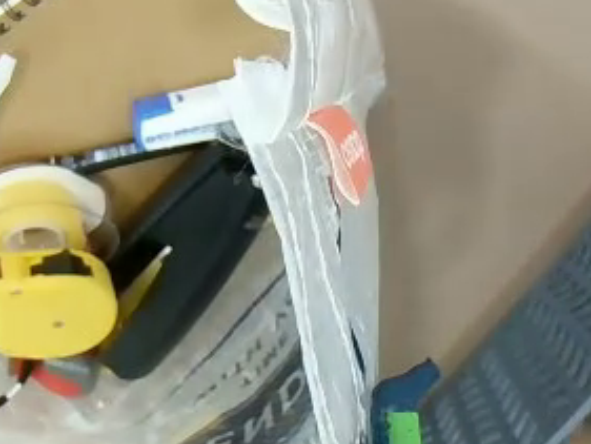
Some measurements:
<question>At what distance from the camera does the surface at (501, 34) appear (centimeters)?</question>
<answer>35.8cm from the camera.</answer>
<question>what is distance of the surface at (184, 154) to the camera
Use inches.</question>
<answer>Around 12.6in.</answer>
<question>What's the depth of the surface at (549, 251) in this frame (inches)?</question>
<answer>15.1in from the camera.</answer>
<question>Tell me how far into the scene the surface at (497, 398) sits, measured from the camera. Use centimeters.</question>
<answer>I'd say 33.6cm.</answer>
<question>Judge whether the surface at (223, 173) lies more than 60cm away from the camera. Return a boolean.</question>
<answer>false</answer>
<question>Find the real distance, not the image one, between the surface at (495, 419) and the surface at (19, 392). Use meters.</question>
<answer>Around 0.223m.</answer>
